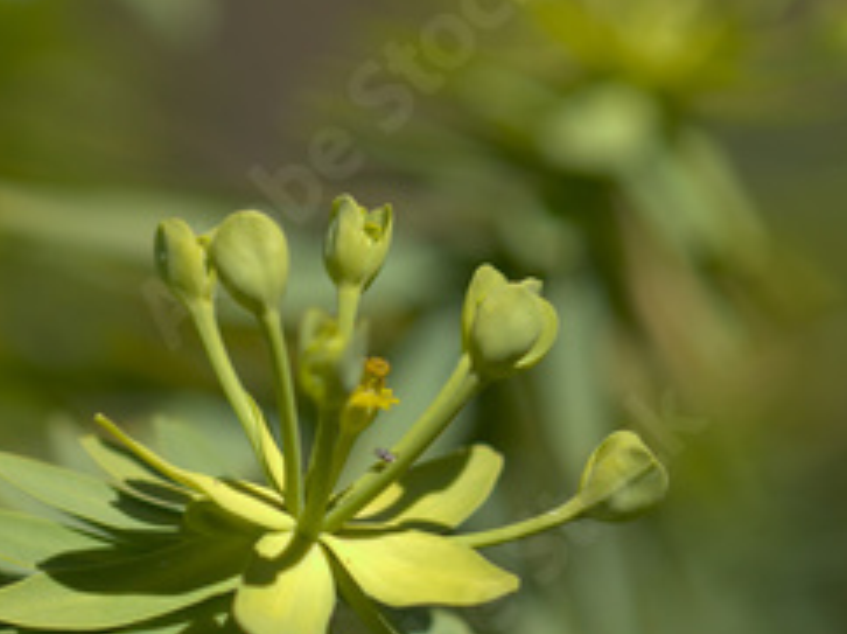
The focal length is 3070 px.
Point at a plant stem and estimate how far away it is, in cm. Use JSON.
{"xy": [285, 408], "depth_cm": 21.8}
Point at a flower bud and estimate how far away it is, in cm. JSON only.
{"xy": [505, 324], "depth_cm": 22.0}
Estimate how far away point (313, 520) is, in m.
0.220
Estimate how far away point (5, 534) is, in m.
0.218
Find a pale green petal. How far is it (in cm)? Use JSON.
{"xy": [421, 569], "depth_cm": 22.0}
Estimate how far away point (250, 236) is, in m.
0.220
